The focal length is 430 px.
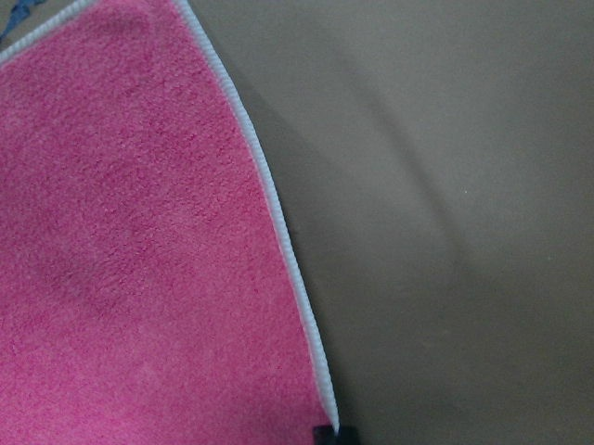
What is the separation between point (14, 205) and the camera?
0.715ft

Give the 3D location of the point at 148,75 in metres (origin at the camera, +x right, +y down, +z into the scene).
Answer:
(-0.071, -0.069, 0.202)

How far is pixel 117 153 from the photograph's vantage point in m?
0.209

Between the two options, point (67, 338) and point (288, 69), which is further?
point (67, 338)

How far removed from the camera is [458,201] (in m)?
0.209

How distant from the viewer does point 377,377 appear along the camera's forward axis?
228mm

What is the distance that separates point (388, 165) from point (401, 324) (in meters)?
0.082

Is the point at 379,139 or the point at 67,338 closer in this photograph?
the point at 379,139

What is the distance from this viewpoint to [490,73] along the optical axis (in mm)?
198

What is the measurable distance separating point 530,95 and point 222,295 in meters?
0.177

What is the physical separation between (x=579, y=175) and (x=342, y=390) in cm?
16.0

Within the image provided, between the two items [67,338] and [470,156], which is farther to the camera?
[67,338]

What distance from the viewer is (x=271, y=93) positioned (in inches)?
8.05

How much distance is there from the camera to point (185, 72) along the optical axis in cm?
20.1

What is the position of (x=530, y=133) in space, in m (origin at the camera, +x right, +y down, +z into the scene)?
(0.110, -0.041, 0.202)

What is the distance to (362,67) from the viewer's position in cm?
20.1

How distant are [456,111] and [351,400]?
0.158 metres

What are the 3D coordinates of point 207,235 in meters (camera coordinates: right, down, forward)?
(-0.045, 0.007, 0.214)

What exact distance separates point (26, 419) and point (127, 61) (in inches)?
7.91

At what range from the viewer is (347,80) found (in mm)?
202

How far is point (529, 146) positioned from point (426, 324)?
0.100m
